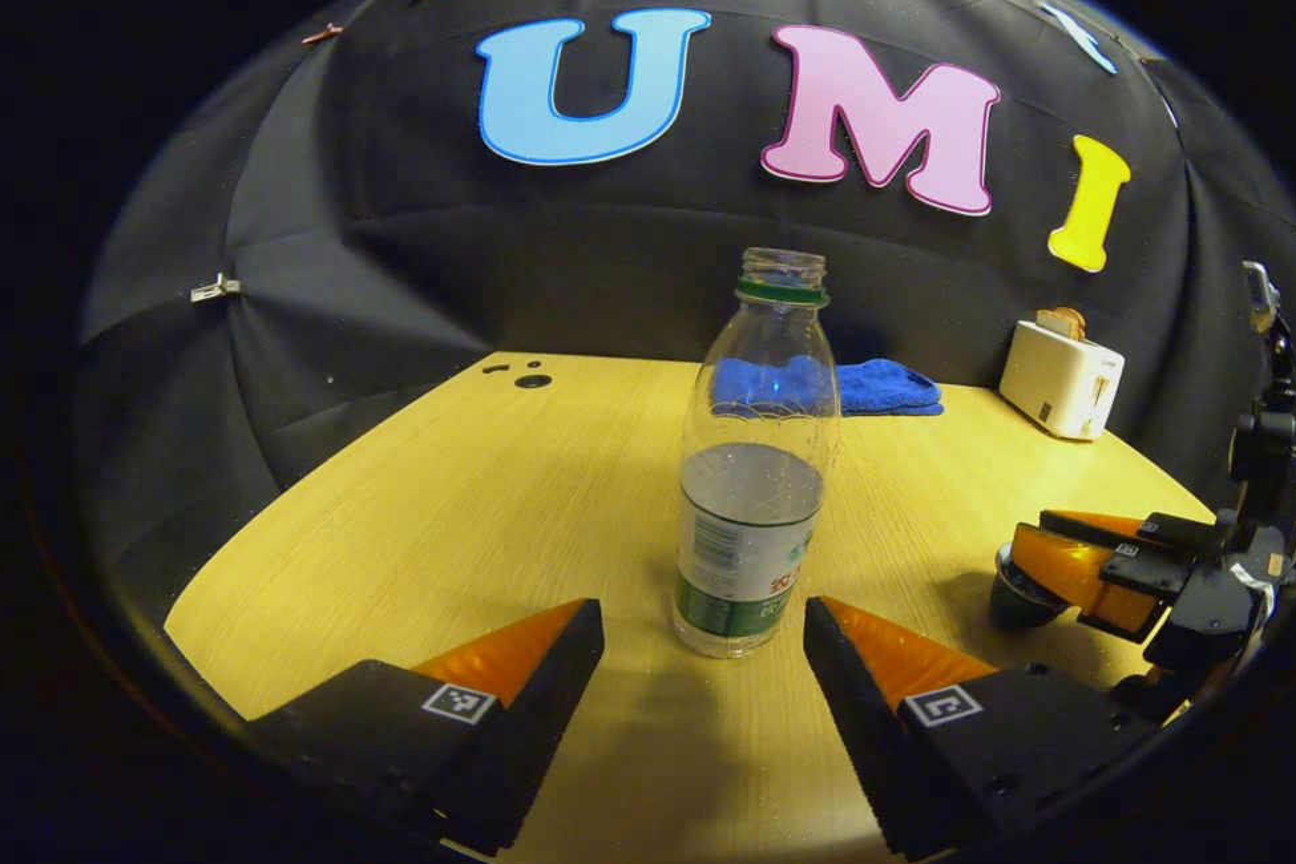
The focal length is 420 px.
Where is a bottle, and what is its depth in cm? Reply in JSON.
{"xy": [763, 402], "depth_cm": 14.2}
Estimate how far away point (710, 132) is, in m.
0.428
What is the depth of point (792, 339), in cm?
13.5
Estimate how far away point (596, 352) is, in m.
0.625
